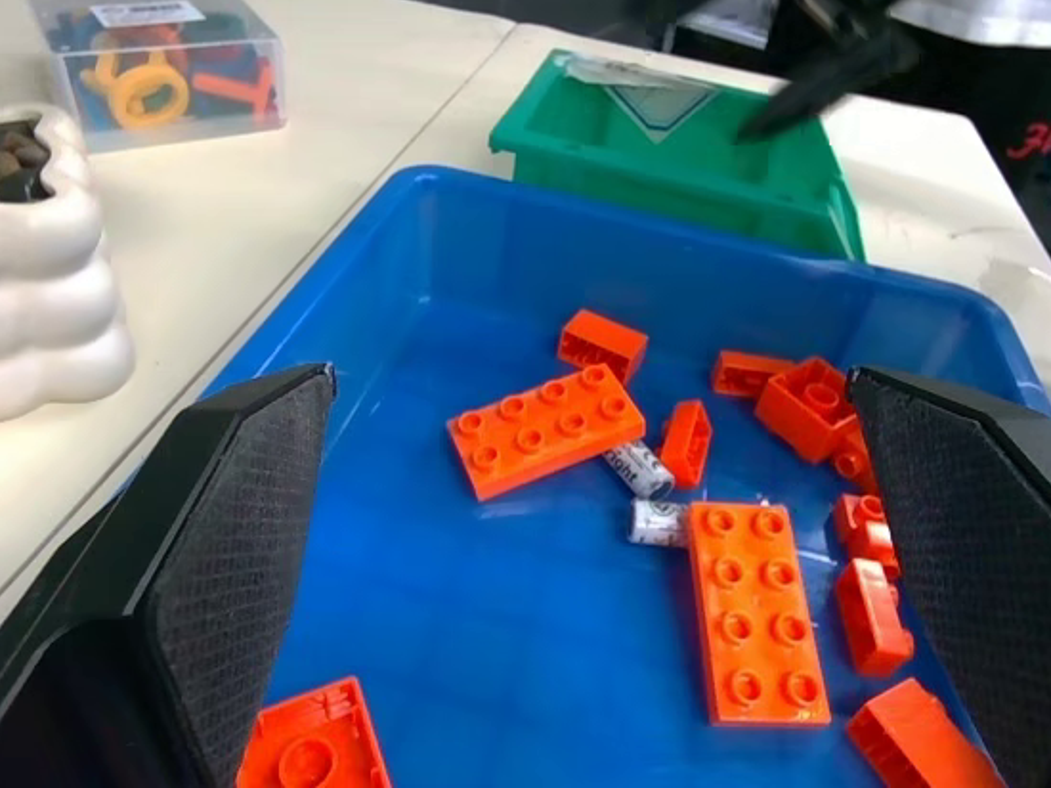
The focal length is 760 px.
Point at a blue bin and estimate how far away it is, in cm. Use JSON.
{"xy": [516, 643], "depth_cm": 20.8}
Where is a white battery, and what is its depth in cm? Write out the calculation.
Position in the image: (631, 461)
Opposite edges: (619, 446), (664, 495)
Size in pixels = √((664 - 619)² + (495 - 446)²) = 67 px
Real size ≈ 2.2 cm
Distance = focal length × real size / size in pixels = 760 × 2.2 / 67 = 25.0 cm
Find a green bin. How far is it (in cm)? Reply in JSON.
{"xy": [620, 167], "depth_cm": 29.4}
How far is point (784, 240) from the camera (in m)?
0.296
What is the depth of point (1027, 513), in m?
0.066
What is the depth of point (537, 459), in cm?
24.4
